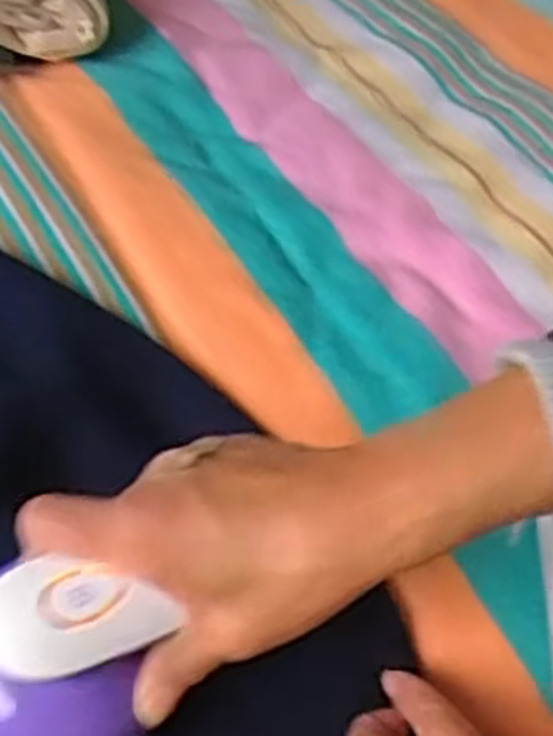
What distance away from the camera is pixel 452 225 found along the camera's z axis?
58.9 cm

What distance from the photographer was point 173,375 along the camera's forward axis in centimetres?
48.5

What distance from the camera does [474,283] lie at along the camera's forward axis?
560mm

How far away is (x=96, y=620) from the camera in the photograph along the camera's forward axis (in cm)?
33.7

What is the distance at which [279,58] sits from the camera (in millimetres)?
695

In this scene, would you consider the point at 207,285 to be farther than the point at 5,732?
Yes

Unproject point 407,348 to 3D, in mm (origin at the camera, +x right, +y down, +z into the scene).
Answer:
(63, -9, 515)

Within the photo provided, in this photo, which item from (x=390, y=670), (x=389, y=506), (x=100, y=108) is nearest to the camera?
(x=389, y=506)

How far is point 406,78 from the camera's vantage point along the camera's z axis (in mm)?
688

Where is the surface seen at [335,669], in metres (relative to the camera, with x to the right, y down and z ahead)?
(0.023, 0.119, 0.414)

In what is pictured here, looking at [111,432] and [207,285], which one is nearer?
[111,432]

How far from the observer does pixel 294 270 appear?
1.803 feet

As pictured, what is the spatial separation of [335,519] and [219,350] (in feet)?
0.624

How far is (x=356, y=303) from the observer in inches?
21.13

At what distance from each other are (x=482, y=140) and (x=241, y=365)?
0.249 meters

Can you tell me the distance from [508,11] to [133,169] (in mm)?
326

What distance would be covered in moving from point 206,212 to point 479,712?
0.300m

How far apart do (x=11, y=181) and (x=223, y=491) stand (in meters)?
0.296

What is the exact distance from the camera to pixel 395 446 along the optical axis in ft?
1.135

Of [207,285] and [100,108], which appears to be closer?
[207,285]

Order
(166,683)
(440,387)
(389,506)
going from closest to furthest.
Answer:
(389,506) → (166,683) → (440,387)

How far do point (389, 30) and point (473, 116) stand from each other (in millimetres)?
107

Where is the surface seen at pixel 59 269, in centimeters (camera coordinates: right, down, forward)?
(-11.0, -5.0, 52.7)
